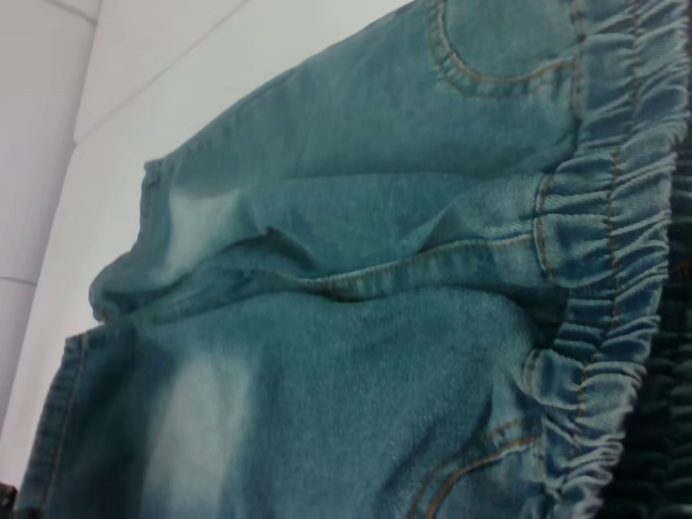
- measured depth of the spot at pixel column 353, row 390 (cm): 31
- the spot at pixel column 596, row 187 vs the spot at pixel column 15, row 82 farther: spot at pixel column 15, row 82
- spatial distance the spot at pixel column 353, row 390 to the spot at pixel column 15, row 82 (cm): 78
